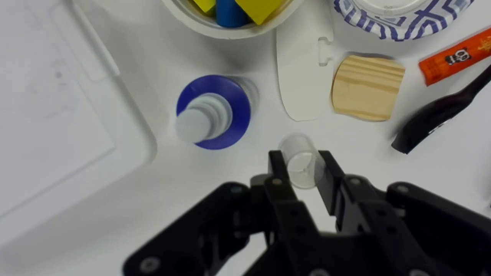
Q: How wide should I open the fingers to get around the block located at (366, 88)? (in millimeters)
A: 71 mm
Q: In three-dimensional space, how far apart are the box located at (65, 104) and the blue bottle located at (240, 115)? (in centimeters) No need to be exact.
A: 14 cm
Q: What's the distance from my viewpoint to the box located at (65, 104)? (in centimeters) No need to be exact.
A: 22 cm
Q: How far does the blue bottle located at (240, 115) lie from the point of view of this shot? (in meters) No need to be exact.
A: 0.19 m
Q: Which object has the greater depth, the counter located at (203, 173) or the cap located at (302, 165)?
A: the counter
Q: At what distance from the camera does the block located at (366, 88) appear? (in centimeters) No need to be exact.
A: 31 cm
